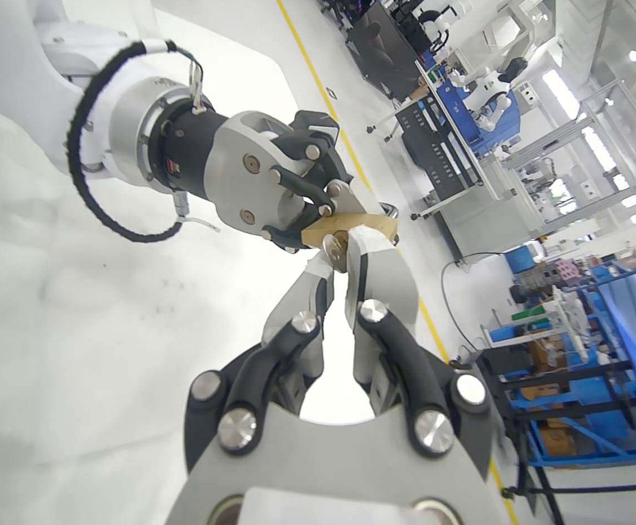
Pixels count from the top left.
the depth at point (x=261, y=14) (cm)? 229.6
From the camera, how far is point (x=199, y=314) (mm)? 319
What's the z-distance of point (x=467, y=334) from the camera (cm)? 249.5
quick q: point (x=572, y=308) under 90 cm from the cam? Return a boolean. false
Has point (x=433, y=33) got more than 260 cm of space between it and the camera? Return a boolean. true
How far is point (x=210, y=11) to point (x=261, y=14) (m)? 0.725
